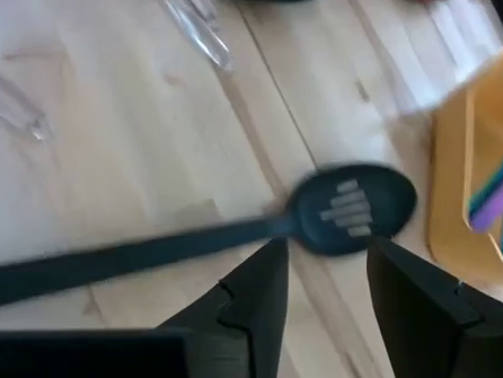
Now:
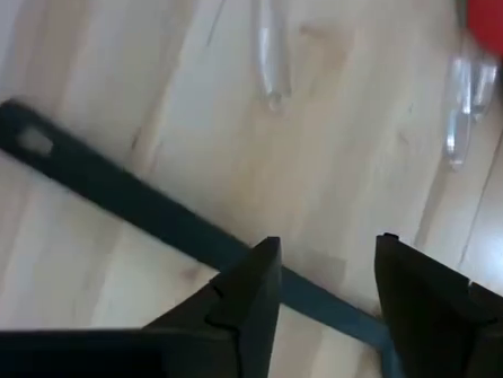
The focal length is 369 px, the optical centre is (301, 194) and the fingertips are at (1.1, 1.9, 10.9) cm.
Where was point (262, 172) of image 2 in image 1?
[76, 187]
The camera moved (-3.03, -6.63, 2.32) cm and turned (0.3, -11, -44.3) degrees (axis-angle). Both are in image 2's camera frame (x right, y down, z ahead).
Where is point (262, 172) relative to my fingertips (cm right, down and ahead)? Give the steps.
In image 1: (76, 187)
Lens distortion: small
Corrected for the turn = (76, 187) rotated by (-0.3, 11, 44.3) degrees = (219, 71)
Shift in y = 71 - 172 = -101 px
Pixels from centre = 71 - 194 = -123 px
Depth = (focal length · move down - pixels from centre · move ahead) / shift = (369 · (-6.63) - (-123) · 2.32) / (-101) = (-2446.47 - (-285.36)) / (-101) = -2161.11 / (-101) = 21.4 cm
Right of the camera = (x - centre x) · depth / focal length = (262 - 301) · 21.4 / 369 = -2.3 cm
Down from the camera = (y - centre y) · depth / focal length = (172 - 194) · 21.4 / 369 = -1.3 cm
From the fingertips = (right, down, depth) - fingertips = (-2.3, -1.3, 21.4) - (1.1, 1.9, 10.9) = (-3.4, -3.2, 10.5) cm
Between the fingers? no
